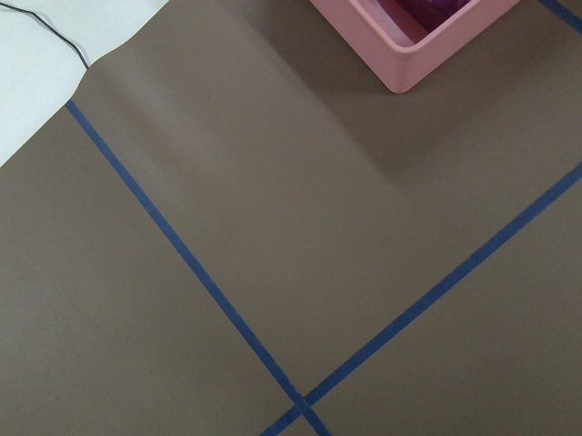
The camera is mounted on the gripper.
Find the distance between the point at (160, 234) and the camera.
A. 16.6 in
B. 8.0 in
A. 16.6 in
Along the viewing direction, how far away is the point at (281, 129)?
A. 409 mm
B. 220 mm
A. 409 mm
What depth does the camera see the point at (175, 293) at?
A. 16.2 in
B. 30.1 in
A. 16.2 in
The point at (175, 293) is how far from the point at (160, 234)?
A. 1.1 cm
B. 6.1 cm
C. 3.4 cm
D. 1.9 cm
B. 6.1 cm
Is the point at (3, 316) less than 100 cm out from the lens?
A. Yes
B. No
A. Yes
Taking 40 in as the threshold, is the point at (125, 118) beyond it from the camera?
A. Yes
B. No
B. No
